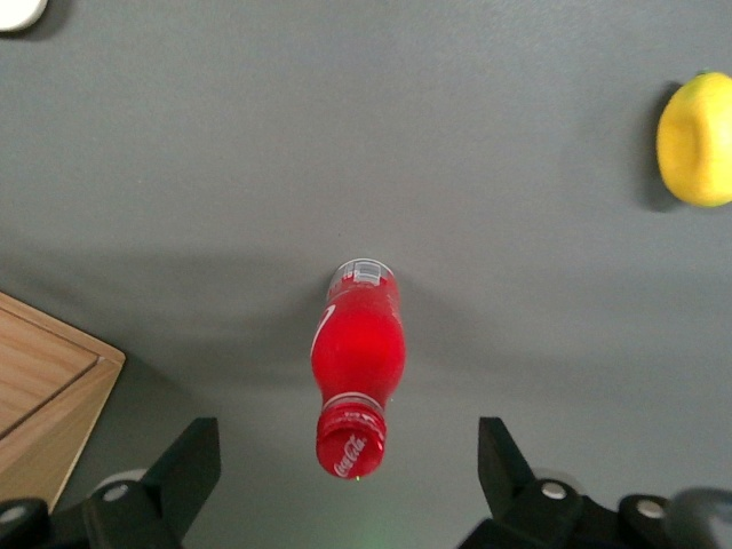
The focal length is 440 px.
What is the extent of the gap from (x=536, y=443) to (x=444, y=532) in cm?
12.7

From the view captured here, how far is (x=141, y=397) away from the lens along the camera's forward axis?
0.362 metres

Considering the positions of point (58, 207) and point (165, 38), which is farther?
point (58, 207)

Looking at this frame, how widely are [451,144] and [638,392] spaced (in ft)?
0.885

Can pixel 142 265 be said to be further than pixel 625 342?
No

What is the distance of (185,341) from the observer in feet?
1.142

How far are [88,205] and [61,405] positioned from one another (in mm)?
138

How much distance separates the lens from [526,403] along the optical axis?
377 mm

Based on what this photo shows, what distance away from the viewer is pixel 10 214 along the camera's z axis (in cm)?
31.5

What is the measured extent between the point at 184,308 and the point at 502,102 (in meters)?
0.279

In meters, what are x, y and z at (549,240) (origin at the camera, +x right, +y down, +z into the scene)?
(0.135, -0.026, 0.334)

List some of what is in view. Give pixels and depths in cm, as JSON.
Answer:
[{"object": "bottle", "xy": [357, 355], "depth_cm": 20.7}]

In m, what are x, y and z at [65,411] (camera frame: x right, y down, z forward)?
(-0.195, 0.087, 0.278)

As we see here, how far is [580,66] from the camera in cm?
29.7

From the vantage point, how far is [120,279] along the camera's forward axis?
13.05 inches

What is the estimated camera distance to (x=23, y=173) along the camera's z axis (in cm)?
30.6

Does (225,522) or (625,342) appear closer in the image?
(625,342)

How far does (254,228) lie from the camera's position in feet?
1.060
